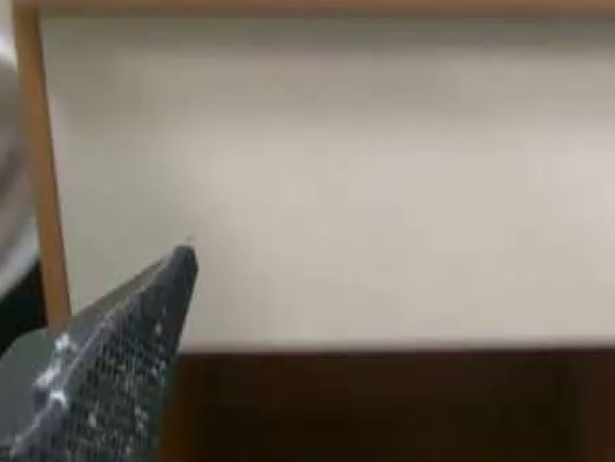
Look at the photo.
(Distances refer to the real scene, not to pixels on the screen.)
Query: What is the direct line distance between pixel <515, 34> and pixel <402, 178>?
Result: Roughly 0.086 metres
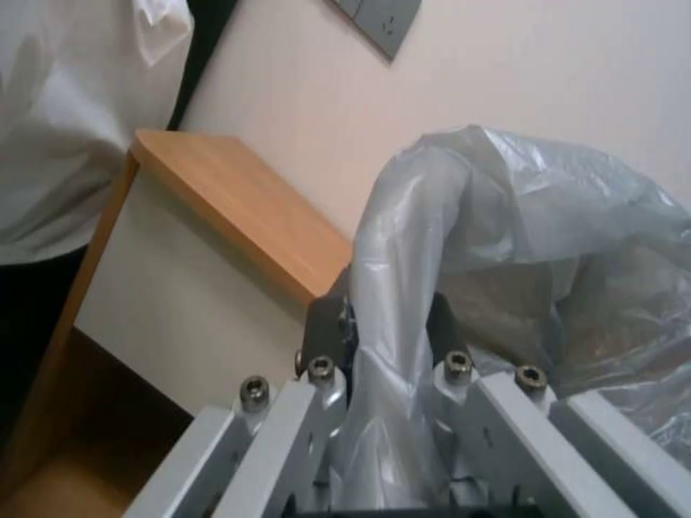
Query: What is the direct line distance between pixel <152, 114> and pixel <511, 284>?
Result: Roughly 0.434 metres
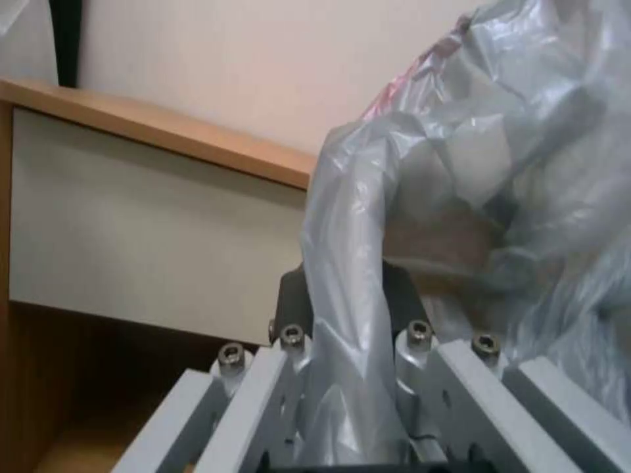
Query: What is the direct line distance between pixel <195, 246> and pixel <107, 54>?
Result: Roughly 0.414 metres
